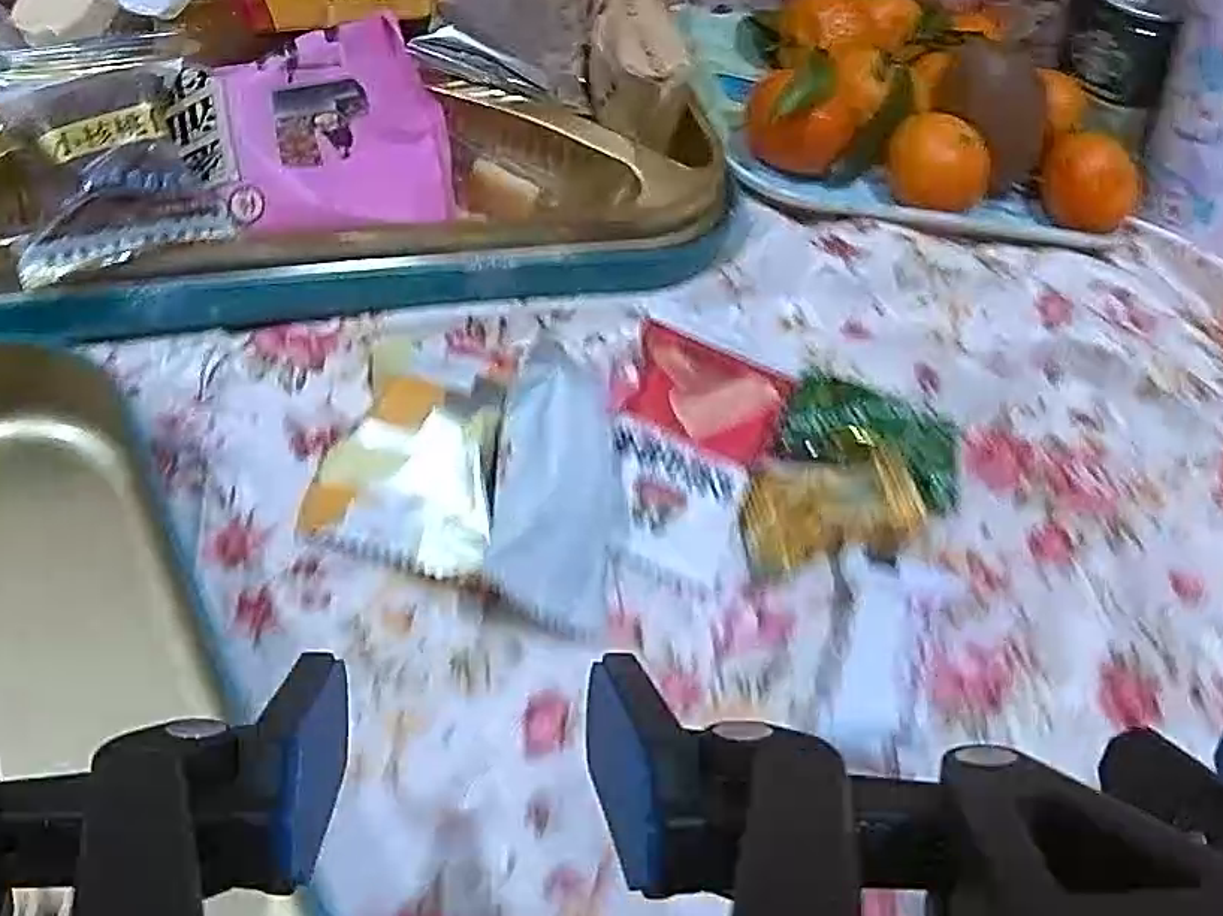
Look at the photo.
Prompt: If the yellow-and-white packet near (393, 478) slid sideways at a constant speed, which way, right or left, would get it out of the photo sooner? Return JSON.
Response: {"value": "left"}

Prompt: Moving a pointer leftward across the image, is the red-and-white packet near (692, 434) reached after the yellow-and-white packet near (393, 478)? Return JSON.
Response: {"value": "no"}

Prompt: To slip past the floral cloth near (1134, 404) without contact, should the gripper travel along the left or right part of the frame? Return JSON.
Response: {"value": "left"}

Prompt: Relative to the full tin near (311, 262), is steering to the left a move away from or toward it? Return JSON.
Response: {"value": "toward"}

